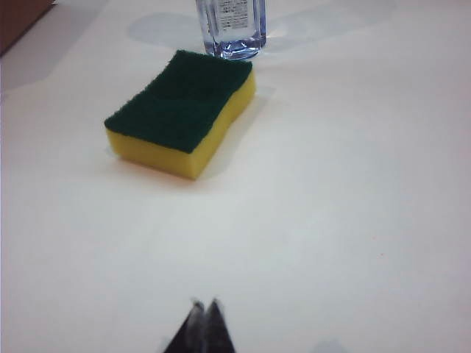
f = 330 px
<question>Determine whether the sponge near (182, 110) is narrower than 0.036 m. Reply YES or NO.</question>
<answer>NO</answer>
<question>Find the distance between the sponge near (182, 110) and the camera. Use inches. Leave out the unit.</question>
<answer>9.3</answer>
